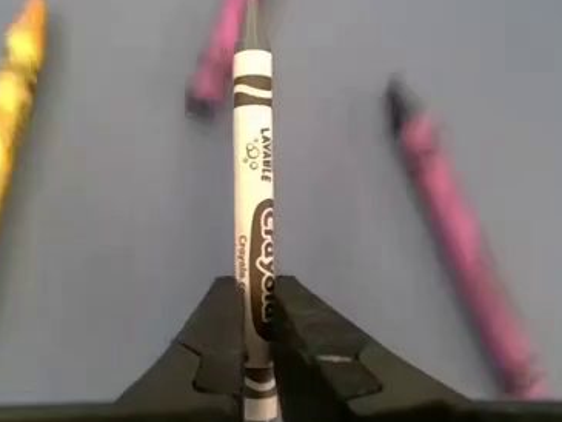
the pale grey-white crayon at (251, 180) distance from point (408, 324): 0.06 metres
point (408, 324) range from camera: 0.14 metres
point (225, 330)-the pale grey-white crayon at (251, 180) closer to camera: point (225, 330)
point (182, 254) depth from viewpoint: 0.13 metres
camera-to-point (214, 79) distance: 0.13 metres
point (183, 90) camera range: 0.13 metres
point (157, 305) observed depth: 0.13 metres
